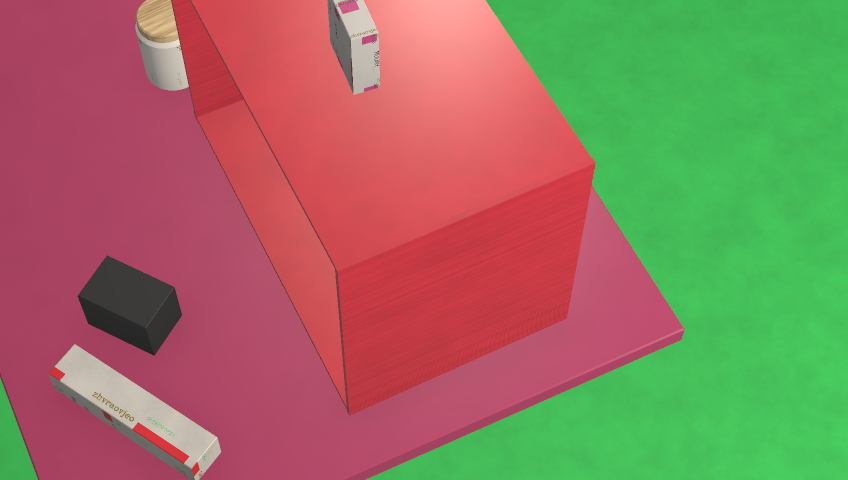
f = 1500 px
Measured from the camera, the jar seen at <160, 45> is 6 feet away.
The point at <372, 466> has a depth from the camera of 5 feet.
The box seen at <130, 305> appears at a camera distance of 6 feet.
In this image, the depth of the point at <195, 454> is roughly 5 feet.
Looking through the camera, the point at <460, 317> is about 5 feet away.
